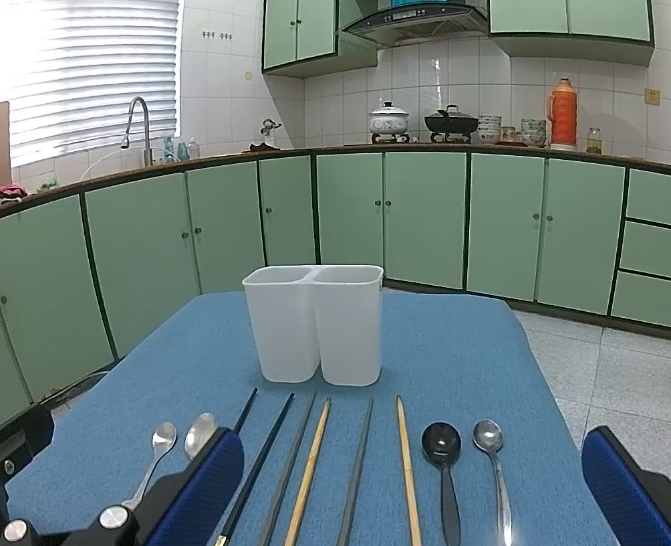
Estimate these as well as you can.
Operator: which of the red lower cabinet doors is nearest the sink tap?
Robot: none are red, they're green
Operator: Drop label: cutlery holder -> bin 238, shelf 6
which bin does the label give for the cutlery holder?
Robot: The label says bin 238.
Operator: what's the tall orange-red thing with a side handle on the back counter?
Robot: It looks like a thermos flask.
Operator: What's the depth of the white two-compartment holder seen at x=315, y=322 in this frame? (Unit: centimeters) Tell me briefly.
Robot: Around 45.0 cm.
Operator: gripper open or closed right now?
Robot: open, pads wide apart
